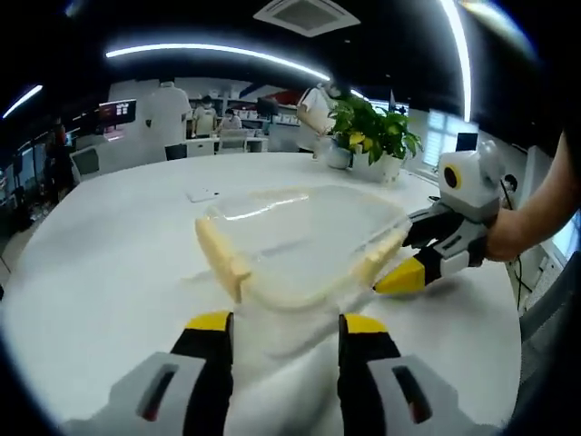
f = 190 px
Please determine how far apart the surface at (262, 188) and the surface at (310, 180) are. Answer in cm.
17.0cm
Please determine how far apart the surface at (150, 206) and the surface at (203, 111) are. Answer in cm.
478.6cm
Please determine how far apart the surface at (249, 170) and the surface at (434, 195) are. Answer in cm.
79.9cm
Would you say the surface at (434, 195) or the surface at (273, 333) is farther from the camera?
the surface at (434, 195)
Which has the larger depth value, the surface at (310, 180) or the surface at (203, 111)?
the surface at (203, 111)
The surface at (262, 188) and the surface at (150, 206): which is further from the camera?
the surface at (262, 188)
